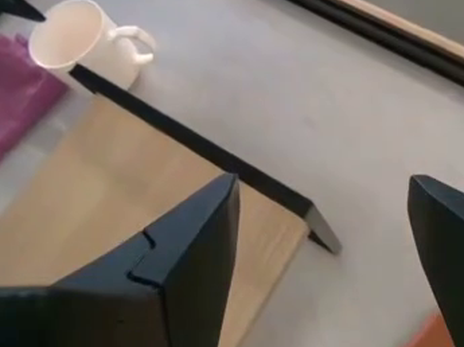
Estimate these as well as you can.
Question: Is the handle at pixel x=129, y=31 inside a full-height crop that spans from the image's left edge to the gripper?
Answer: yes

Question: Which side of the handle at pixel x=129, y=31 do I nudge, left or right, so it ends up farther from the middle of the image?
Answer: right

